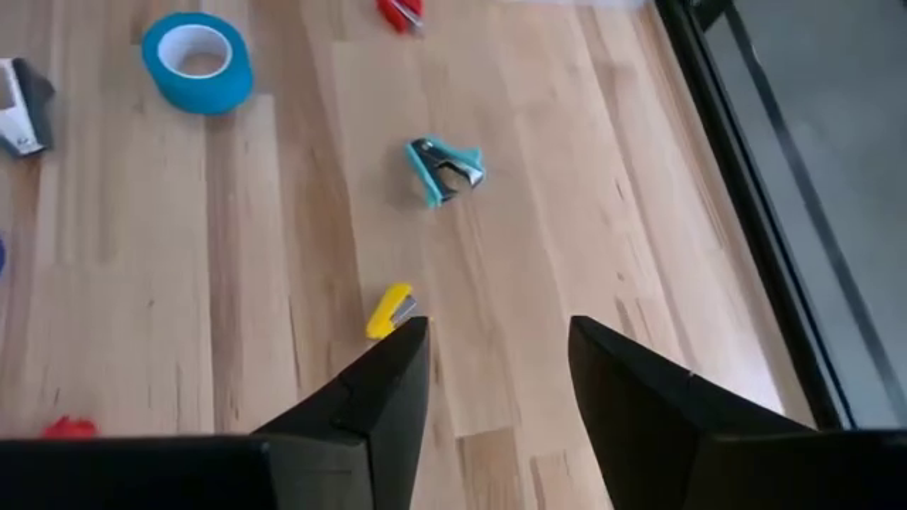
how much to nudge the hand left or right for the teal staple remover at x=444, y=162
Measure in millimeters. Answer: Just about 24 mm to the left.
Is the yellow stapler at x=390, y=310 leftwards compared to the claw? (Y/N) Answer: Y.
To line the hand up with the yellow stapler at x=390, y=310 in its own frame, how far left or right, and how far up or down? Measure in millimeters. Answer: Shift 55 mm to the left and 73 mm down.
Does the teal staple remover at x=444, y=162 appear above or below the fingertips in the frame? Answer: In the frame, the teal staple remover at x=444, y=162 is above the fingertips.
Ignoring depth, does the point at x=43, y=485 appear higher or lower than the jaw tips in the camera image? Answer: In the camera image, the point at x=43, y=485 appears lower than the jaw tips.
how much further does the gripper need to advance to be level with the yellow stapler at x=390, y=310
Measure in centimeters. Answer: Approximately 15.3 cm.
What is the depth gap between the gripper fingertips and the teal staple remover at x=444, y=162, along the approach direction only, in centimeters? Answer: That'd be 22.9 cm.
